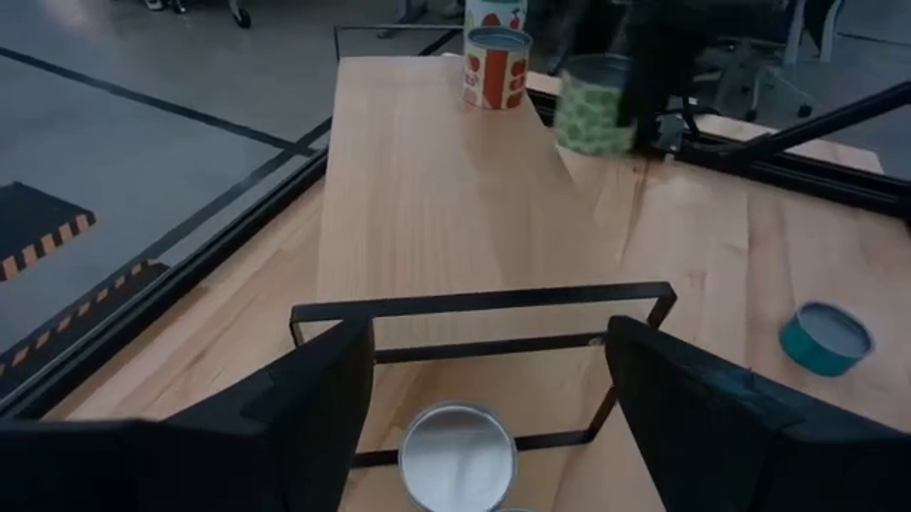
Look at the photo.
[INFO] side shift to align with the green-patterned can: 0.091 m to the right.
[INFO] forward reach from the fingertips to the green-patterned can: 0.274 m.
